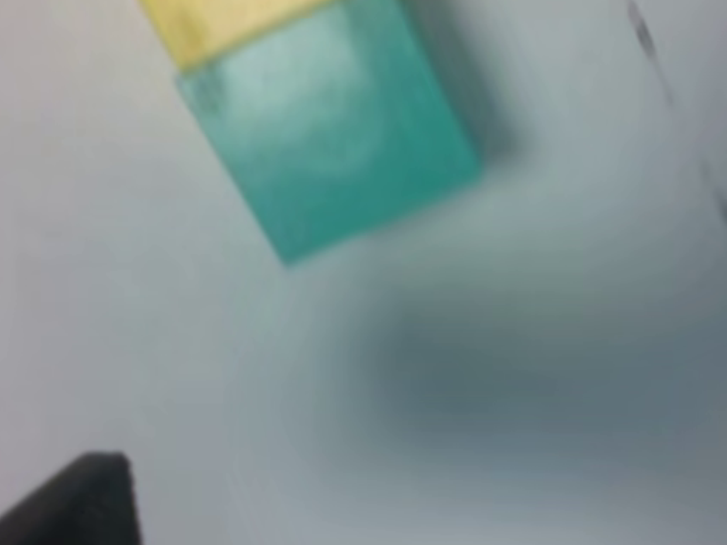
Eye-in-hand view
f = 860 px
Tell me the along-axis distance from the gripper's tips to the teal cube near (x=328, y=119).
43 millimetres
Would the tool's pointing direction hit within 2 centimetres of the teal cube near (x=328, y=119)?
no
